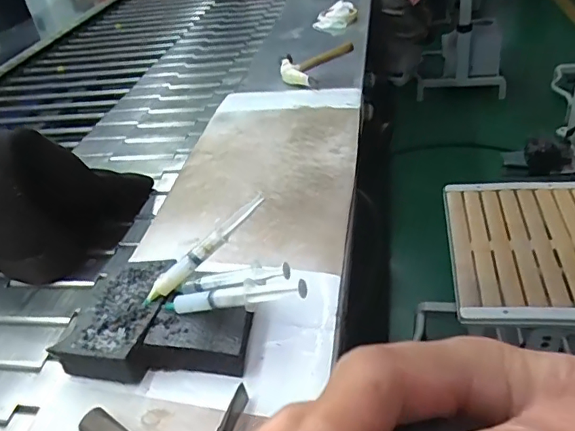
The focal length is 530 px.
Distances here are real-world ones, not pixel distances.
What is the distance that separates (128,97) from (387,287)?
0.81 meters

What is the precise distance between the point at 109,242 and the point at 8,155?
20.0 centimetres

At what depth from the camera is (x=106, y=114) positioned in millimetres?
1137

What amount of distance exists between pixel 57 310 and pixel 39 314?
2.3 centimetres

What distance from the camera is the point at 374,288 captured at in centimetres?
139.9

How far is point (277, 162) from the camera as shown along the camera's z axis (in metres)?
0.74

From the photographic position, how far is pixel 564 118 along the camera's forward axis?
217.4cm

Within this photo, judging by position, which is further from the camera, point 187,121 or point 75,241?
point 187,121

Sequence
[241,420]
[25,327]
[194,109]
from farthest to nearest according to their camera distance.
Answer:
[194,109]
[25,327]
[241,420]

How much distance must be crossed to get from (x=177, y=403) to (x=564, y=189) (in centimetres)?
90.2

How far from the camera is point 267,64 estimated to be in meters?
1.08

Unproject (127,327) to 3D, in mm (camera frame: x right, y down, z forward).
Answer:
(-148, 103, 485)

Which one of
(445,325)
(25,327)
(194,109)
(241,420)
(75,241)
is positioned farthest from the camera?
(445,325)

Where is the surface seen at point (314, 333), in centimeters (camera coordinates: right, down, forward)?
(2.5, 11.0, 49.1)

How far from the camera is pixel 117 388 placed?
0.46 metres

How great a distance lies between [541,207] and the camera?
102.8cm

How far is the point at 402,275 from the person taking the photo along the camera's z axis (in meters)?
1.42

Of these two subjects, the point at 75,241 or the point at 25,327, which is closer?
the point at 25,327

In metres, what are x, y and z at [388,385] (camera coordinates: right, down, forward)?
(0.024, 0.041, 0.127)

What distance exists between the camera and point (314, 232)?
1.999 feet

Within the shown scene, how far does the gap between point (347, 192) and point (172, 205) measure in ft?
0.78

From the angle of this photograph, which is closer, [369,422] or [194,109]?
[369,422]

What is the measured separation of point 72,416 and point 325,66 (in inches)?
29.45
